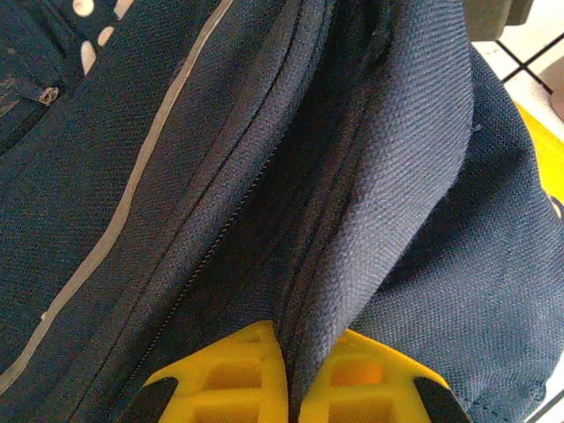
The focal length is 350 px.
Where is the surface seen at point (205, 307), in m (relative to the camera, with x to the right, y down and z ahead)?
(-0.021, 0.027, 0.099)

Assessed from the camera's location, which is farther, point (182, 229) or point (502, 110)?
point (502, 110)

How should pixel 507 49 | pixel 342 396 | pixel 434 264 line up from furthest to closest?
1. pixel 507 49
2. pixel 434 264
3. pixel 342 396

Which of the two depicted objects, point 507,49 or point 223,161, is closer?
point 223,161

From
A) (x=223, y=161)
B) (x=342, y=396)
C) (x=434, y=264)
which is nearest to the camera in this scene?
(x=342, y=396)

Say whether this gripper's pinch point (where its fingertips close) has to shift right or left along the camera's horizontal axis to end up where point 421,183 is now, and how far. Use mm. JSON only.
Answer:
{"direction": "right", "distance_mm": 26}

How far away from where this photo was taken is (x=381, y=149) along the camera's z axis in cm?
6.2

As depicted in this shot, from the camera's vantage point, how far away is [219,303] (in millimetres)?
99

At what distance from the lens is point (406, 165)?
0.213 ft

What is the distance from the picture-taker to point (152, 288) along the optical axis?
0.290 ft

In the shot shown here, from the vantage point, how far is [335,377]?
0.07m

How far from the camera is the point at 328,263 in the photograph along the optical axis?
63 mm

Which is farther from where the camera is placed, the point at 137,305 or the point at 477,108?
the point at 477,108

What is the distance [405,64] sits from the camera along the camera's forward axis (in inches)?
2.45

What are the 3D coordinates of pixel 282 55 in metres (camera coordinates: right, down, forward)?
(0.000, -0.034, 0.075)

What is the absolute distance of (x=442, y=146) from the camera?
7.0cm

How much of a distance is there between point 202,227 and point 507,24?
0.20 m

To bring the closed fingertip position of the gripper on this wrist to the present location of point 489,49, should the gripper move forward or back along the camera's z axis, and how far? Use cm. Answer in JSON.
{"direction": "forward", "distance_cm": 20.6}

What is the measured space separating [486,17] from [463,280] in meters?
0.14

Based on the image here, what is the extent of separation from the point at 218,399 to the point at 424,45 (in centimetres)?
7.3

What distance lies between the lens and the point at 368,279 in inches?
2.64

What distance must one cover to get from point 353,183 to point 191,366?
0.154 feet

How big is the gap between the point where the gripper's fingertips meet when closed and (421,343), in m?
0.04

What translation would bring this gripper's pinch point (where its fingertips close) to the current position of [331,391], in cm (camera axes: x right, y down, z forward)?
(0.8, -0.3, -3.4)

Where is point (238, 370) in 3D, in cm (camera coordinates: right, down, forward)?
(-0.9, 3.2, 7.1)

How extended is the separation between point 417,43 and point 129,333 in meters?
0.10

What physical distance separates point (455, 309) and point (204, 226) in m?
0.08
